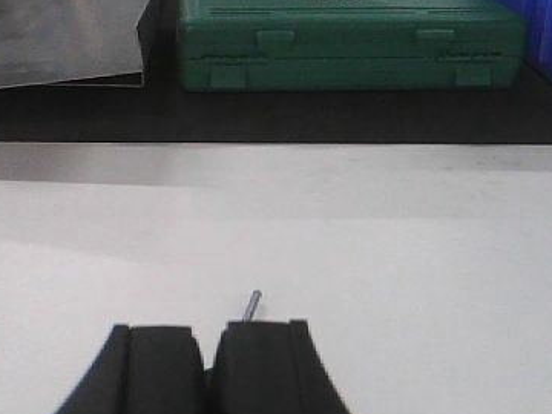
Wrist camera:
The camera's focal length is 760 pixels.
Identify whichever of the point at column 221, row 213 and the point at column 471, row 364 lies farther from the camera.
the point at column 221, row 213

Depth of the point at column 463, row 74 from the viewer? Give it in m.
0.764 metres

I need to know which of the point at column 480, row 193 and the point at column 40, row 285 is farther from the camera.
the point at column 480, row 193

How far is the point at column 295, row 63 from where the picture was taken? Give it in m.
0.745 metres

